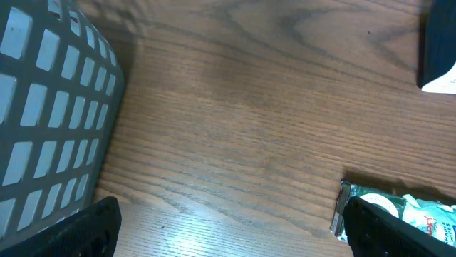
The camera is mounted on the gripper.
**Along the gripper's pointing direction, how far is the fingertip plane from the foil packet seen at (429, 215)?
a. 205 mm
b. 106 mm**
b.

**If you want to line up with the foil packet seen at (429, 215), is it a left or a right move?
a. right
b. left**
a.

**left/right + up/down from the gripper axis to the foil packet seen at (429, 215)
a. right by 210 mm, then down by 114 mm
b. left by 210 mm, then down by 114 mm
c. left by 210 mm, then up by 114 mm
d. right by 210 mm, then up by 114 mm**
a.

